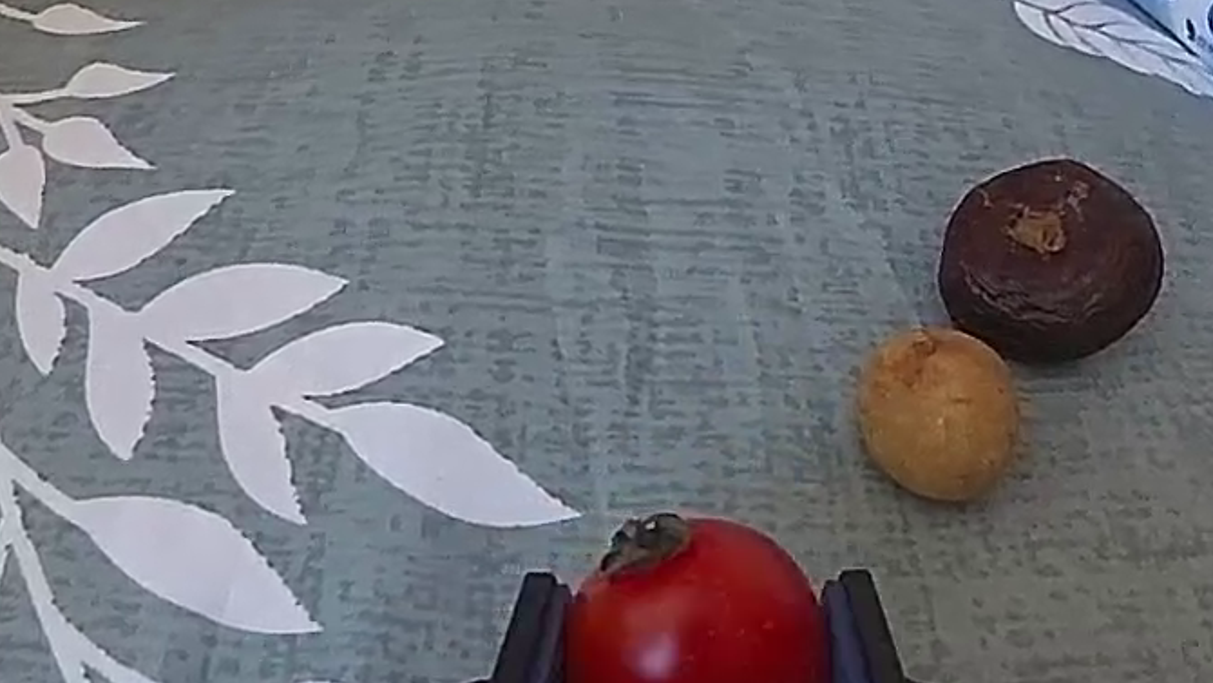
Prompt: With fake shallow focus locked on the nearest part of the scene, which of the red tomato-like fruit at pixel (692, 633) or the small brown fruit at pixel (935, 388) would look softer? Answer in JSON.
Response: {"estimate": "the small brown fruit"}

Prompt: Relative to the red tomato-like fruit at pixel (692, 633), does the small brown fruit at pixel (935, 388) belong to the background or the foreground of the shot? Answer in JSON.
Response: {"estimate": "the background"}

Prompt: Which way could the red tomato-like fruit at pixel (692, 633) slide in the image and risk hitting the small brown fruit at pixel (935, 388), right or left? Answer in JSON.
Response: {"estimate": "right"}

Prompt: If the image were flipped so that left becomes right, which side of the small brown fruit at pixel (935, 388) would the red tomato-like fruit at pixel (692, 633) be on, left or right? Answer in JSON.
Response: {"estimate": "right"}

